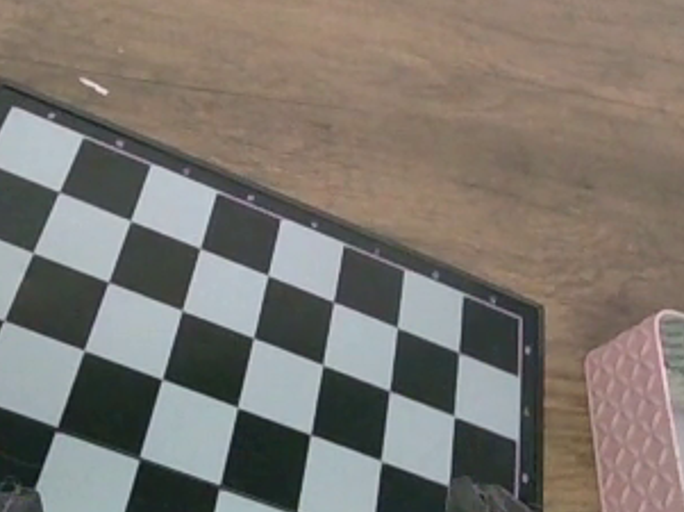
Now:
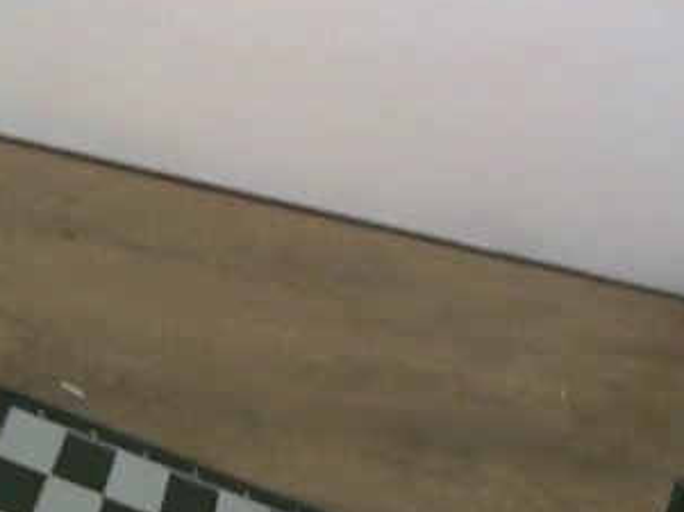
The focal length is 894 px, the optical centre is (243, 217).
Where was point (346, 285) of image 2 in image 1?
out of view
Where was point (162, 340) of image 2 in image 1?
[211, 29]
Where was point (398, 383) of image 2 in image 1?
[506, 96]
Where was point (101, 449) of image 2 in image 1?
[129, 162]
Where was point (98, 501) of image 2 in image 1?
[124, 228]
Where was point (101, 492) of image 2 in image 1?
[127, 217]
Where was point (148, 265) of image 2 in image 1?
out of view
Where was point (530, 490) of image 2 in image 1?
[659, 231]
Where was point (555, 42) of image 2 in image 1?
out of view
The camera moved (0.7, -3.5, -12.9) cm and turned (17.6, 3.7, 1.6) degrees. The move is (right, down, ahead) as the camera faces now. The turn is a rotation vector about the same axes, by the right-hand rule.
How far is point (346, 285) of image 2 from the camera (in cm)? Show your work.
Match in image 1: out of view, so can't triangulate
Depth ~ 74.2 cm
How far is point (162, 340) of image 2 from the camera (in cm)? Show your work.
Match in image 1: (211, 29)
Lens distortion: small
With the camera's turn undone = (211, 29) rotated by (-17.6, -3.7, -1.6) degrees = (152, 308)
Shift in y = 308 - 340 = -32 px
Pixels from centre = 308 - 217 = 91 px
Depth = (focal length * move down - pixels from centre * move ahead) / shift = (894 * (-3.5) - 91 * (-12.9)) / (-32) = (-3129 - (-1173.9)) / (-32) = -1955.1 / (-32) = 61.1 cm
